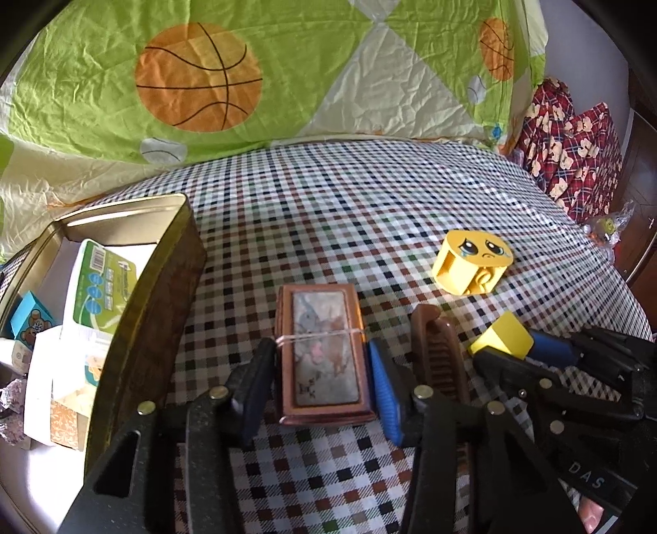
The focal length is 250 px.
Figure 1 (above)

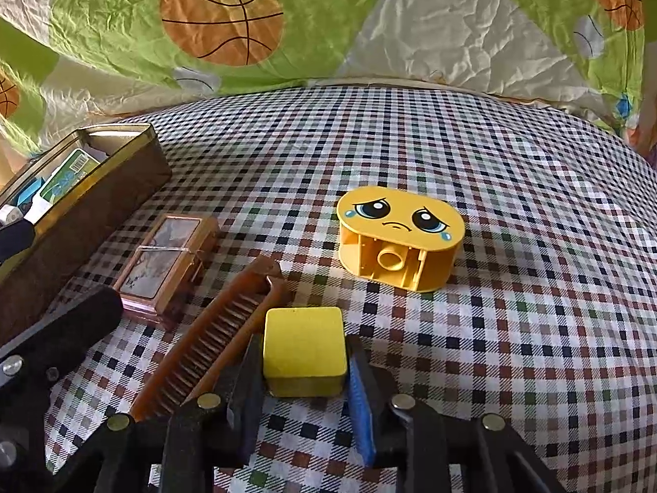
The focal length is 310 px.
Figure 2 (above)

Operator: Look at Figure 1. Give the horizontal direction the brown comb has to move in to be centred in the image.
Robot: Left
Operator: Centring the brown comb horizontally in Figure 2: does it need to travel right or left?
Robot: Right
